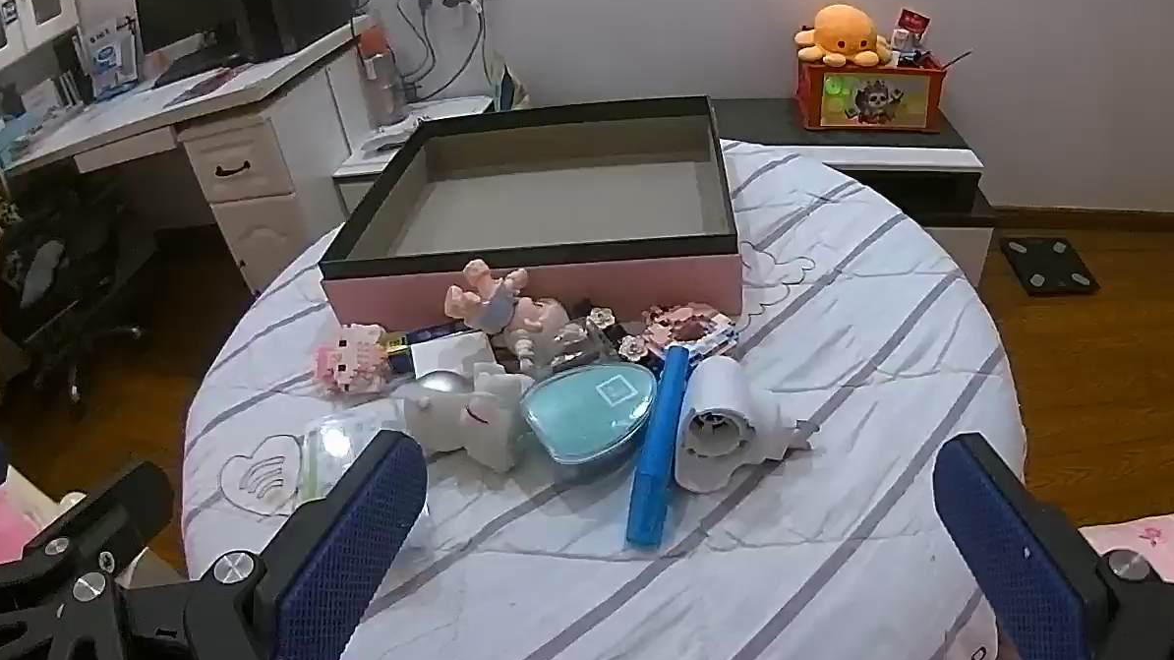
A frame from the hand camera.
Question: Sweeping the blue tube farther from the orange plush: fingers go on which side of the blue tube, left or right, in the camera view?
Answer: right

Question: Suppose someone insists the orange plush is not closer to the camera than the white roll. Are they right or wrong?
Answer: right

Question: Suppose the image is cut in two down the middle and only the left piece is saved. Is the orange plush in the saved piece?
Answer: no

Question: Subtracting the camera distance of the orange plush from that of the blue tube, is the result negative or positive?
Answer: negative

